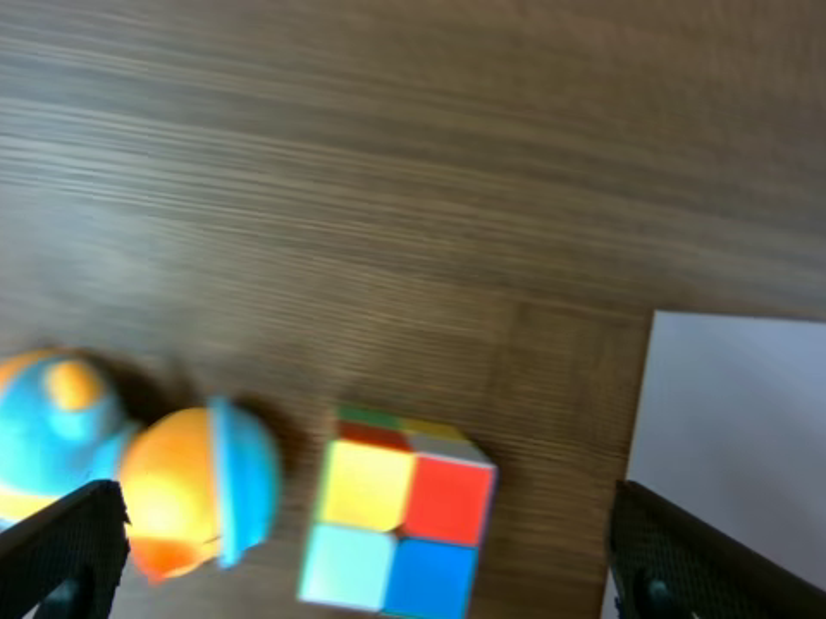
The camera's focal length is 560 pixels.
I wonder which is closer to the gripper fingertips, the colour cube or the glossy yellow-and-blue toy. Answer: colour cube
